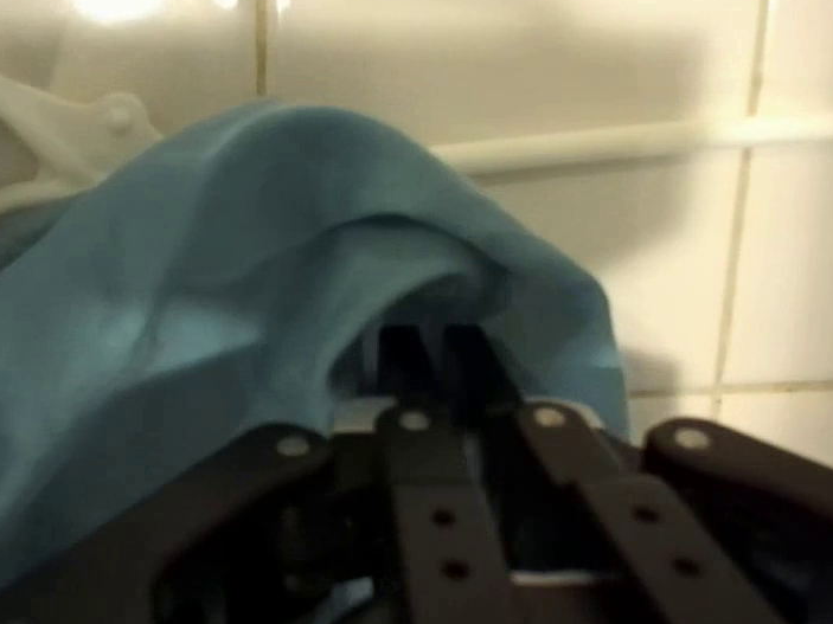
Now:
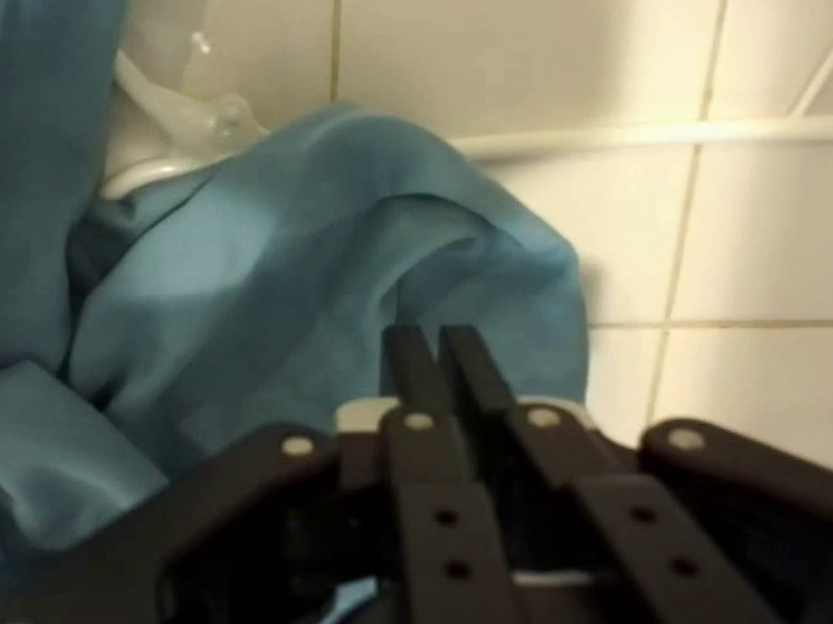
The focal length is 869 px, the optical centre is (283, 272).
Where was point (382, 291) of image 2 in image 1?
[335, 355]
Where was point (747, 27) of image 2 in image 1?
out of view
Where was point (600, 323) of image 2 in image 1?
[637, 391]
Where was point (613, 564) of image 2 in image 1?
on the gripper
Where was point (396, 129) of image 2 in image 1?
[343, 122]
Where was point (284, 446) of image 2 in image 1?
on the gripper
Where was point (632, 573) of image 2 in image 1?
on the gripper
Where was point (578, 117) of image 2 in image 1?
[590, 117]
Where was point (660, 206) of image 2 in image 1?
[703, 233]
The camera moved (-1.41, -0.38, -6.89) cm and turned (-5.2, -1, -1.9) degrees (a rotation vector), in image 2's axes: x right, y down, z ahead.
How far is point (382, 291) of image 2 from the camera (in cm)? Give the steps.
Match in image 1: (335, 355)
Lens distortion: small
Without the rotation = (335, 355) rotated by (5.2, 1, 1.9) degrees = (349, 278)
Parallax in x = 349 - 382 = -33 px
Pixels from centre = 349 - 283 = 66 px
Depth = (focal length × move right - pixels from centre × move ahead) / parallax = (869 × (-1.41) - 66 × (-6.89)) / (-33) = (-1225.29 - (-454.74)) / (-33) = -770.55 / (-33) = 23.3 cm
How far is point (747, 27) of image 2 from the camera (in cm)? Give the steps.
Match in image 1: out of view, so can't triangulate
Estimated depth ≈ 25.5 cm
